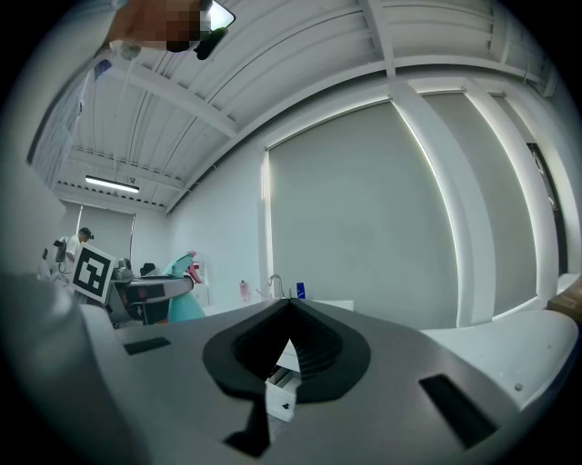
Question: Hey, which is nearer the camera, the spray bottle at (185,307) or pixel (222,231)? Use a full sentence.
Answer: Comparing the spray bottle at (185,307) with pixel (222,231), the nearer to the camera is the spray bottle at (185,307).

Question: distance from camera to pixel (183,212)? (Unit: feet) Use a full sentence.
Answer: Looking through the camera, pixel (183,212) is about 9.2 ft away.

Question: Tell me how far into the scene pixel (275,269) sits, measured from the camera. (Unit: feet) Use a full sentence.
Answer: In this image, the depth of pixel (275,269) is roughly 4.4 ft.

Question: From the camera's point of view, is pixel (203,295) more than 8.9 ft away?
Answer: No.

Question: Roughly how much farther back than pixel (392,227) is pixel (210,239)? (Unit: feet) Use a full sentence.
Answer: From the viewpoint, pixel (210,239) is farther than pixel (392,227) by approximately 3.1 ft.

Question: How far is pixel (174,160) from me, looking through this camera? (Unit: feet) Use a full sentence.
Answer: The distance from the camera to pixel (174,160) is 6.4 ft.

Question: Kindly provide the distance between pixel (392,227) and pixel (275,269). (Unit: feet) Use a full sentence.
Answer: A straight line from pixel (392,227) to pixel (275,269) would be 3.6 ft long.

